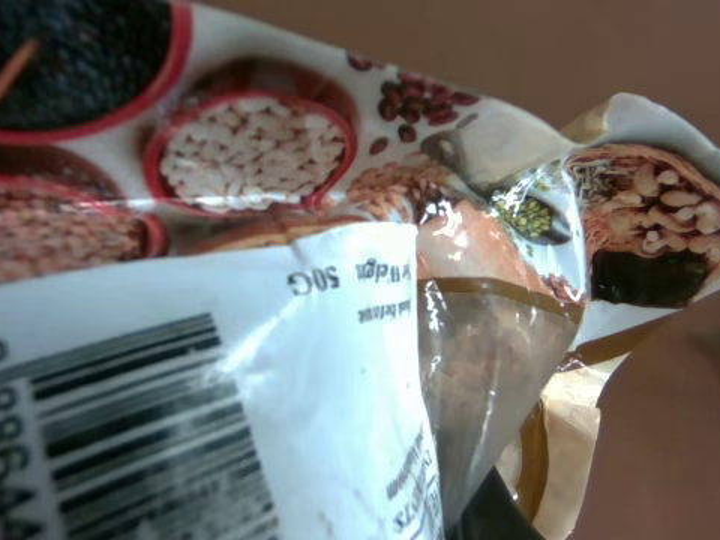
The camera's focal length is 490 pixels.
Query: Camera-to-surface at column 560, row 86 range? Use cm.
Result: 56.6 centimeters.
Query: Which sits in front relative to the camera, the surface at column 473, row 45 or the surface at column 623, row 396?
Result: The surface at column 473, row 45.
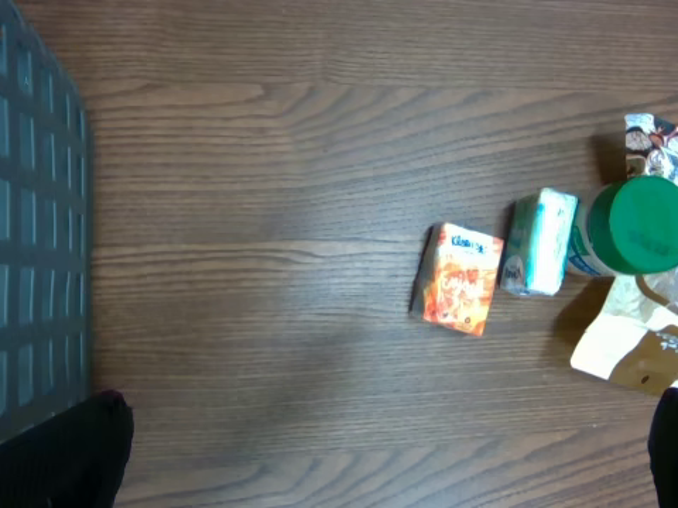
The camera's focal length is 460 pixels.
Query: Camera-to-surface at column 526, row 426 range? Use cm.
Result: 35.4 centimeters.
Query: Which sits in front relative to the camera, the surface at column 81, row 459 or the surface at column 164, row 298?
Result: The surface at column 81, row 459.
